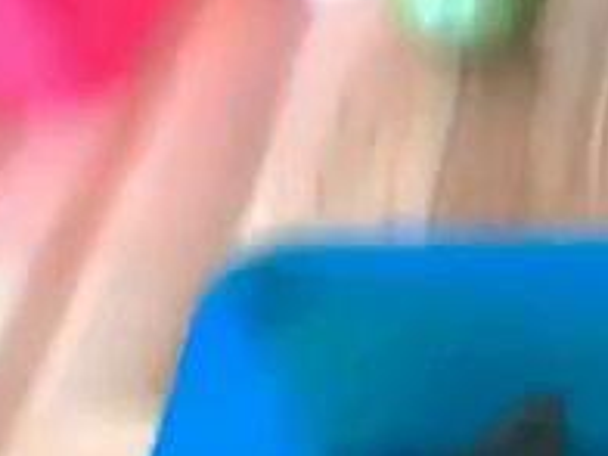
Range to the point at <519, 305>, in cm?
22 cm.
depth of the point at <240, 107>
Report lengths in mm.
366 mm.
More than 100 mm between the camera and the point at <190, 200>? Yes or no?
Yes.
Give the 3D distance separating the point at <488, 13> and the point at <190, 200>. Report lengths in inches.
5 in.
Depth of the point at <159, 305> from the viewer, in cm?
31 cm.
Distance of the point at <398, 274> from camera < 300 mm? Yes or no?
Yes.
